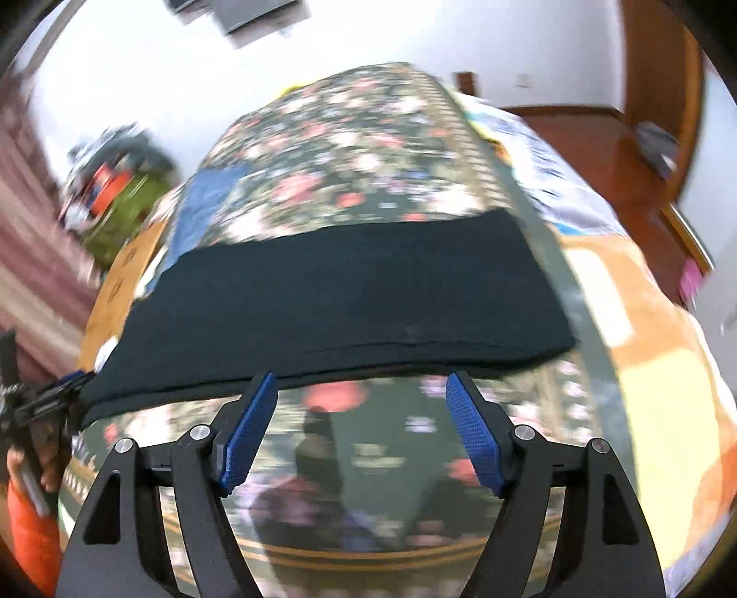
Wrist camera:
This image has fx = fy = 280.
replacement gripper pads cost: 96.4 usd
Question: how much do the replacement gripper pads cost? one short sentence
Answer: the replacement gripper pads cost 96.4 usd.

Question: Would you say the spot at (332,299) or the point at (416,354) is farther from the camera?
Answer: the spot at (332,299)

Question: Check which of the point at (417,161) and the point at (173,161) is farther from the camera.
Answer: the point at (173,161)

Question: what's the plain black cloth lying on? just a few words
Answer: on a green flowery cover

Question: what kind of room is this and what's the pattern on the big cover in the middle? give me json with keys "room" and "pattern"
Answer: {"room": "looks like a bedroom", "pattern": "floral"}

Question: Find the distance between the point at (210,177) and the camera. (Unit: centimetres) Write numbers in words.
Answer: fifty-eight centimetres

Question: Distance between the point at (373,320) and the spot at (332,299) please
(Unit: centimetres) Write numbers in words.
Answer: four centimetres

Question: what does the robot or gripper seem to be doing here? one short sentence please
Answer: it looks like a piece of dark clothing or cloth is being handled, maybe to fold it or lay it flat.

